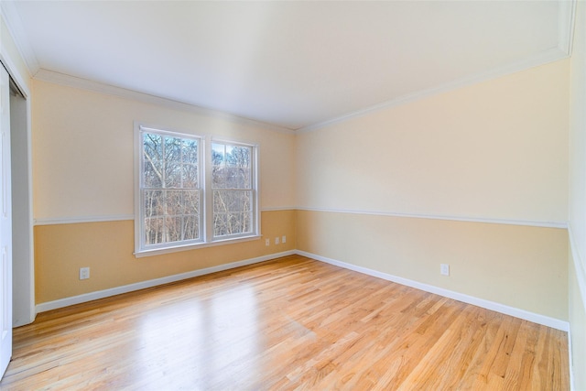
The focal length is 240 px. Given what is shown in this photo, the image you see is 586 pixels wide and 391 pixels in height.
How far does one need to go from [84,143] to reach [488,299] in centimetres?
465

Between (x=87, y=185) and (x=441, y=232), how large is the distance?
4092mm

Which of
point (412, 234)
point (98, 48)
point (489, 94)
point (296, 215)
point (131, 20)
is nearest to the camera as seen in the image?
point (131, 20)

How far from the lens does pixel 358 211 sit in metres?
3.67

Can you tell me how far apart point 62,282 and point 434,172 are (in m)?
4.33

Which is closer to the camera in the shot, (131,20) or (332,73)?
(131,20)

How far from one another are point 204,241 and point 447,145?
135 inches

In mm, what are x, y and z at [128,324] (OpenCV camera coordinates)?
(-1508, 1184, 2188)

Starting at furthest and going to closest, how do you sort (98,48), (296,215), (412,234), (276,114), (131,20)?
(296,215) > (276,114) > (412,234) > (98,48) > (131,20)

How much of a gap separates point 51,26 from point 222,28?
1271mm

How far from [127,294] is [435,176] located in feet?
12.9

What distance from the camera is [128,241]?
293 centimetres

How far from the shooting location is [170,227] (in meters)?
3.30

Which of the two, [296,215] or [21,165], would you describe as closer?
[21,165]

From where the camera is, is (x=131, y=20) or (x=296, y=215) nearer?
(x=131, y=20)

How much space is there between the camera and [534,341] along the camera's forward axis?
1931 millimetres

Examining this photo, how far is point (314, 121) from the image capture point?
411cm

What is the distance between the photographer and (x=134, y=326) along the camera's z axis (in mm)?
2158

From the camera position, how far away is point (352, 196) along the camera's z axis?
12.3 feet

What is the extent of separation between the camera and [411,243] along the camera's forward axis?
307cm

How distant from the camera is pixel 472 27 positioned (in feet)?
5.87

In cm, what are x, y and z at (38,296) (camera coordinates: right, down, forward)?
(-259, 103, 243)

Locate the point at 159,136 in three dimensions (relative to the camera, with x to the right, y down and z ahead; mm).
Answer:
(-1791, -788, 3205)
